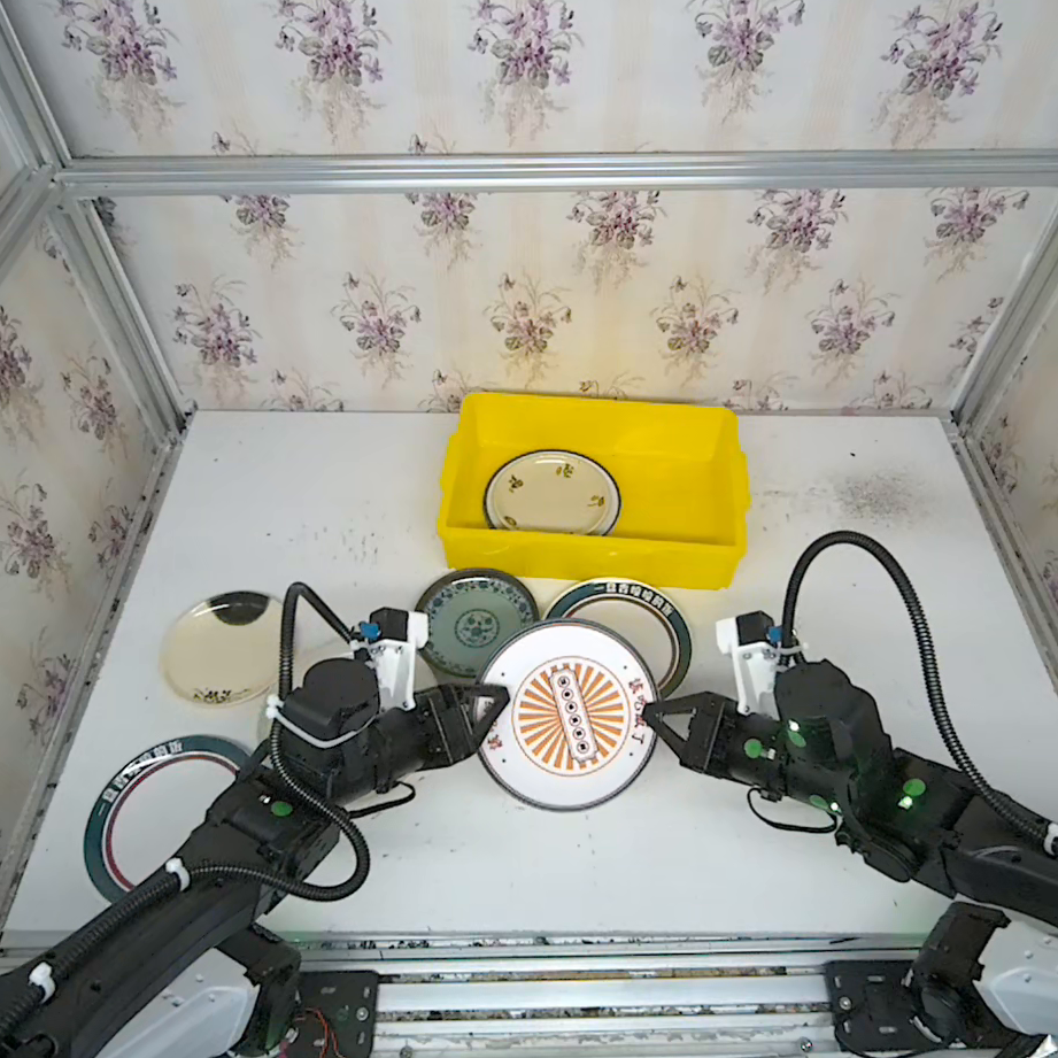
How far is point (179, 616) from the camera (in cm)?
100.3
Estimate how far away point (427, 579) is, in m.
1.043
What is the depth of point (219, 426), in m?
1.239
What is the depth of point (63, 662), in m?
0.999
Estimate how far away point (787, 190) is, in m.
1.062
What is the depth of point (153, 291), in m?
1.151
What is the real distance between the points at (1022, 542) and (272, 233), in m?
1.097
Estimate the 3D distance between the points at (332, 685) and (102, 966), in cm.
22.6
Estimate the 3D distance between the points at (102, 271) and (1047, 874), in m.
1.135
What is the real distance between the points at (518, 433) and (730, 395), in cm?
33.6
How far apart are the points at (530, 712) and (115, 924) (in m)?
0.389
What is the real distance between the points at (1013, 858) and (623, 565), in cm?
55.8
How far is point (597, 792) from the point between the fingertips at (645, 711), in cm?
8.5
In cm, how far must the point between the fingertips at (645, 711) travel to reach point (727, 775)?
10.4
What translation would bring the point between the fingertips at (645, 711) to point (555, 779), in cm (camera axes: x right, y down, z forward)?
-8.4, 5.9, -1.5
